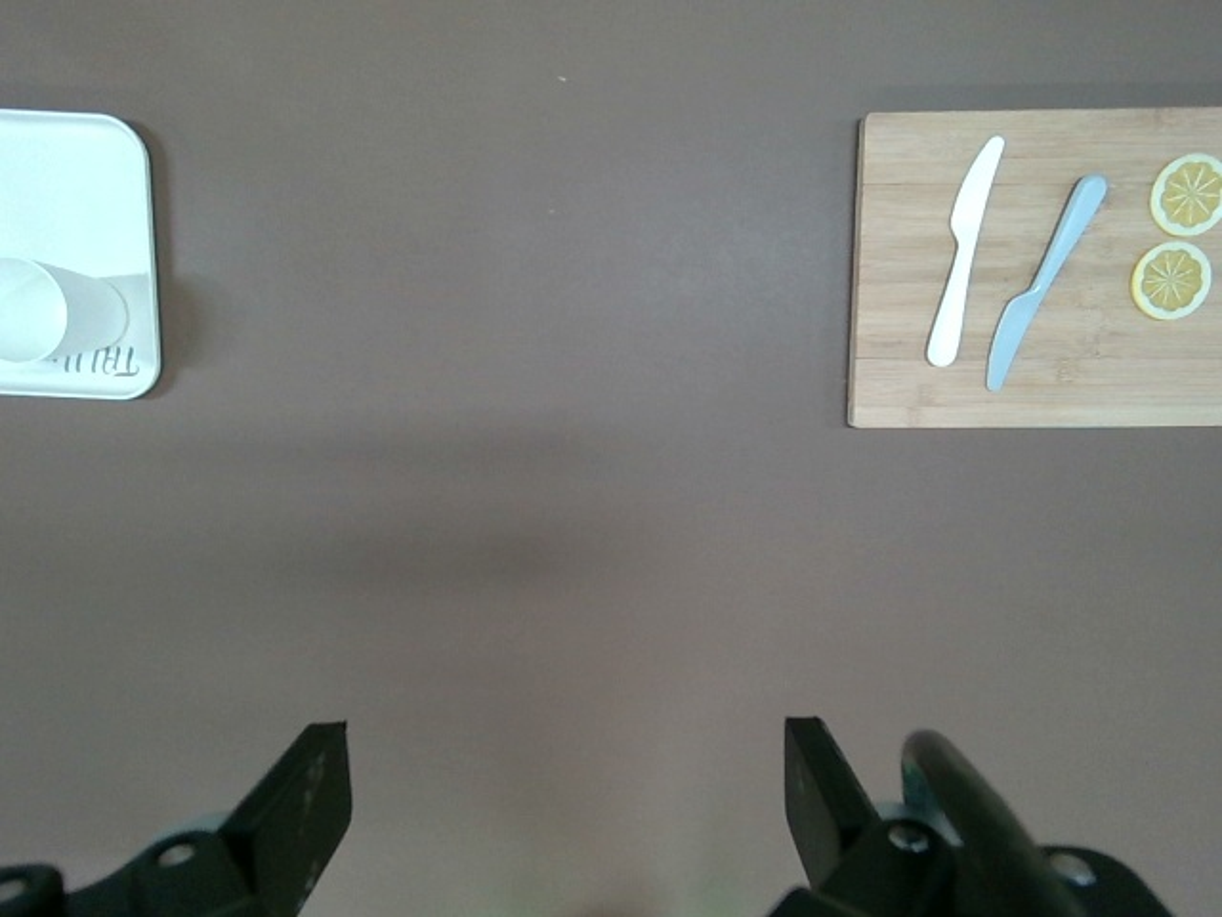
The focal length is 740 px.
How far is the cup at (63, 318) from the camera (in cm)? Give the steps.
Physical size ≈ 6.3 cm
Edge pixels: (63, 268), (63, 354)
Apparent size = 354 − 268 = 86 px
Depth = focal length × physical size ÷ apparent size = 740 × 6.3 ÷ 86 = 54.2 cm
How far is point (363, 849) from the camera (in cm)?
67.8
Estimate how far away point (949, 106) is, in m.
0.563
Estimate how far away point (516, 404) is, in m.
0.607
